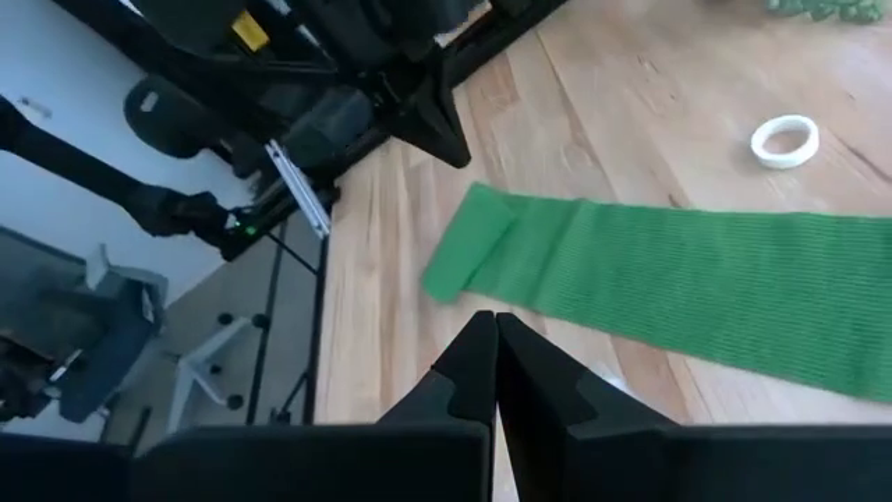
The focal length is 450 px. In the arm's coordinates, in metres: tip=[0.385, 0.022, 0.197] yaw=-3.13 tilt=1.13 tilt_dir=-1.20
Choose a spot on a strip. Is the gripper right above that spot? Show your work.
Strip: at (669, 285)
Where the gripper would land: (705, 472)
Offset right in the image ≈ 0.013 m (as if seen from straight overhead; perspective puts the point's pixel left of the landing spot)
Offset up in the image ≈ 0.114 m
Image right, in the arm's axes = (cos(yaw), sin(yaw)) = (cos(-3.13), sin(-3.13)) = (-1.000, -0.012)
Image up, in the arm's axes = (-sin(yaw), cos(yaw)) = (0.012, -1.000)
Move = offset right × image right + offset up × image up = 0.013 × (-1.000, -0.012) + 0.114 × (0.012, -1.000) = (-0.012, -0.114) m
New position = tip + move = (0.385, 0.022) + (-0.012, -0.114) = (0.373, -0.092) m
Distance to move = √((-0.012)² + (-0.114)²) = 0.115 m
Lined up (within 0.02 m)? 0.115 ≥ 0.02, so no
